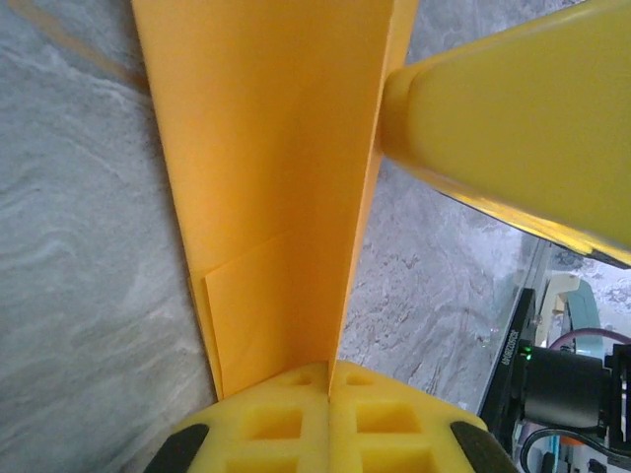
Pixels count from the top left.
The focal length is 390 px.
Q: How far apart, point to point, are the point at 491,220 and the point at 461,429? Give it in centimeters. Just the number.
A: 22.2
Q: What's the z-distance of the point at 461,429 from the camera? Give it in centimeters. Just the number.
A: 6.1
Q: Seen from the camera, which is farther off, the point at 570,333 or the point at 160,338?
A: point at 570,333
